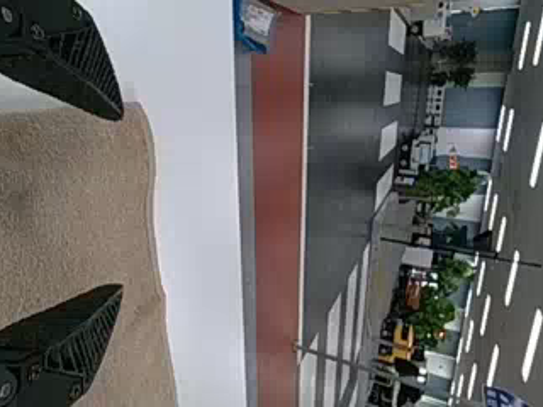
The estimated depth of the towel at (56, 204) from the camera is 9.8 inches.
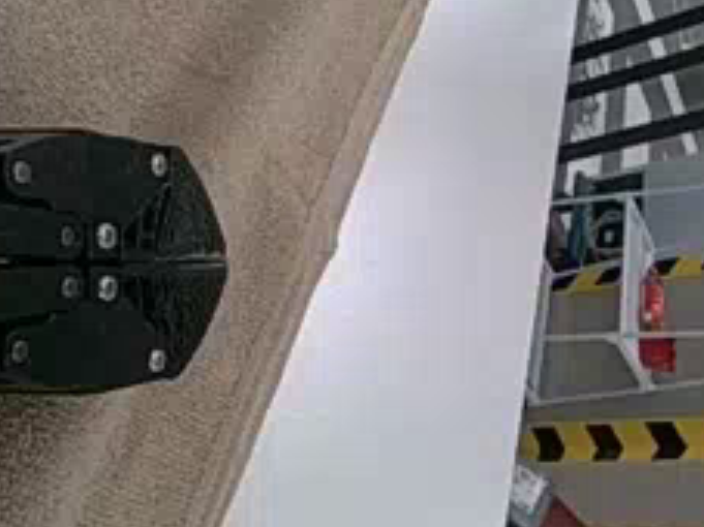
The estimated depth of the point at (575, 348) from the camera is 87.2 inches.
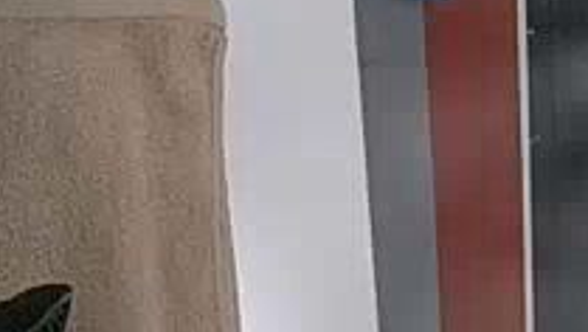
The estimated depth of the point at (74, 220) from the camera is 10.3 inches.
